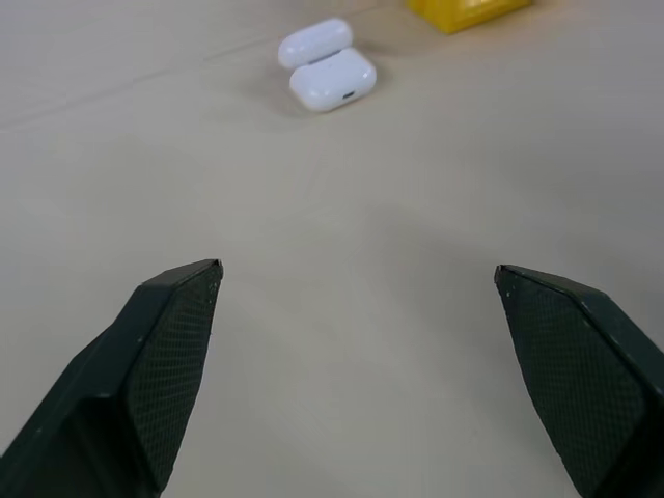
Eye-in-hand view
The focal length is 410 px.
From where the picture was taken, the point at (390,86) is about twenty-six centimetres away.
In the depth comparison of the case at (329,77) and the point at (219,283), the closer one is the point at (219,283).
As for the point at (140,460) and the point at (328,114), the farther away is the point at (328,114).
